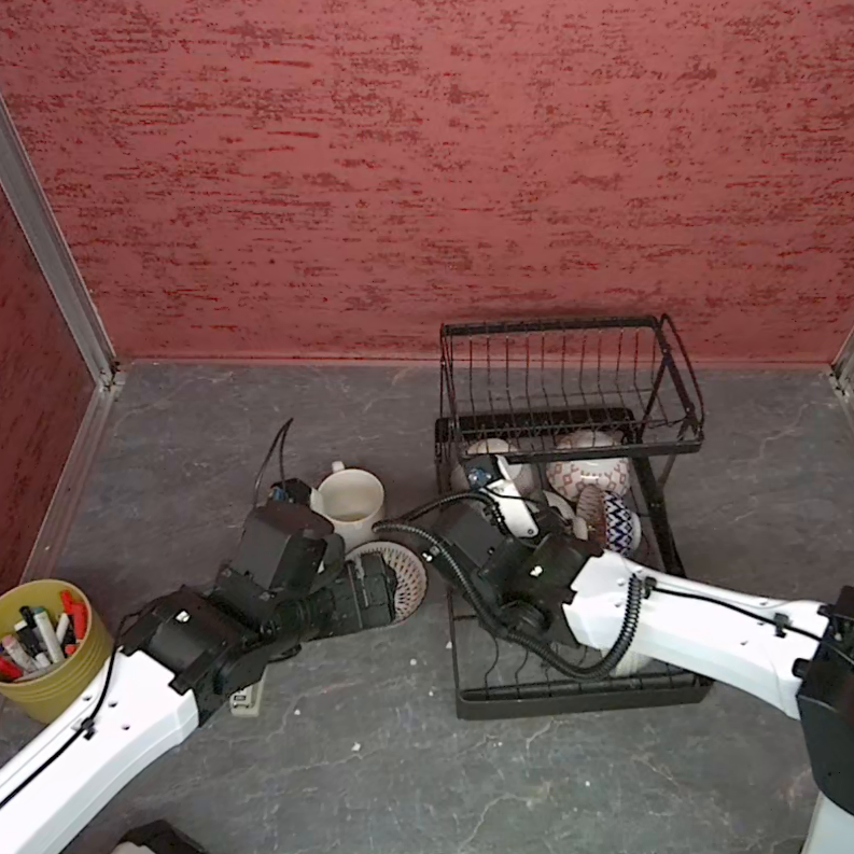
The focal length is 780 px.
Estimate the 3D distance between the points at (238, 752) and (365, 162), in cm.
72.3
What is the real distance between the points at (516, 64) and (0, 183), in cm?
66.4
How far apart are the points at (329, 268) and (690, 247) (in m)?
0.515
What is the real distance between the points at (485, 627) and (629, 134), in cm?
65.1
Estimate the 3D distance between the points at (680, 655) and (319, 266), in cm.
78.0
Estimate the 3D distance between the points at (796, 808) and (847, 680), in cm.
46.4
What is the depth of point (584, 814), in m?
0.821
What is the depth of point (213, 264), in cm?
112.8
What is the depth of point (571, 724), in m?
0.878
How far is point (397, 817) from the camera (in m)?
0.816
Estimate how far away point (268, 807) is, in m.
0.822
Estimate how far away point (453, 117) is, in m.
0.946
